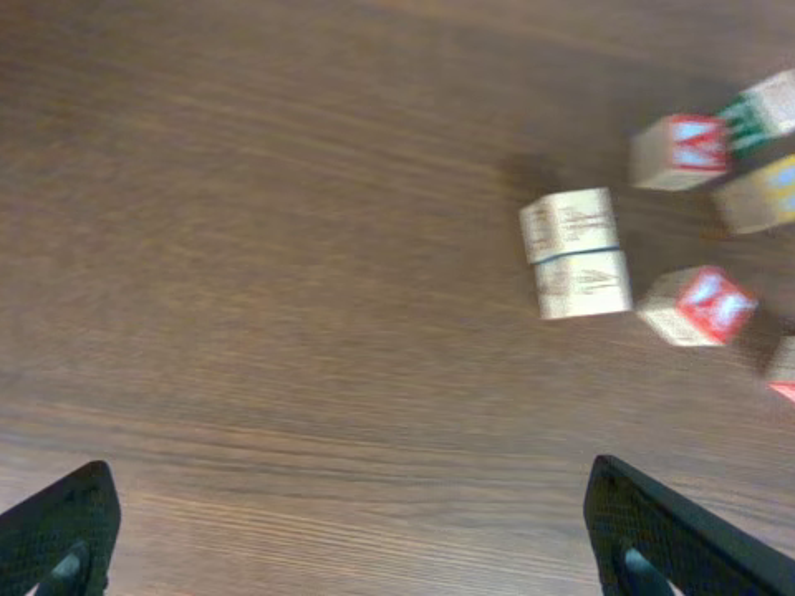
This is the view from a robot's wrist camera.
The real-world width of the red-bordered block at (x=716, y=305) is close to 35 mm.
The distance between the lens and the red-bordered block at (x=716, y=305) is 268 mm.
